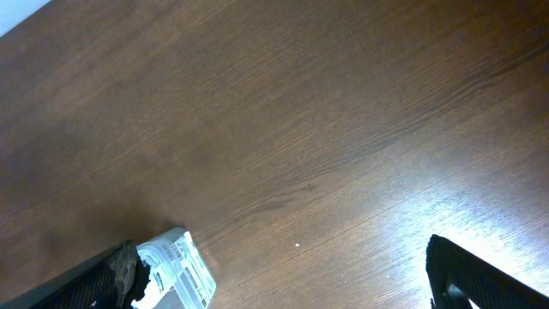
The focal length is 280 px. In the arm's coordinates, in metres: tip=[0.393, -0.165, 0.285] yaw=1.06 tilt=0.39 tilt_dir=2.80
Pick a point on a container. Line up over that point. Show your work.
Container: pixel (180, 288)
Spot straight below the gripper: (287, 168)
Error right in the image ≈ -0.117 m
Error up in the image ≈ -0.129 m
Image right, in the arm's axes = (cos(yaw), sin(yaw)) = (cos(1.06), sin(1.06)) = (0.489, 0.872)
Image up, in the arm's axes = (-sin(yaw), cos(yaw)) = (-0.872, 0.489)
Move = error right × image right + error up × image up = -0.117 × (0.489, 0.872) + (-0.129) × (-0.872, 0.489) = (0.055, -0.165) m
New position = tip + move = (0.393, -0.165) + (0.055, -0.165) = (0.448, -0.330) m
Length of the move = √(0.055² + (-0.165)²) = 0.174 m
Lined up before moving (within 0.02 m)? 0.174 ≥ 0.02, so no
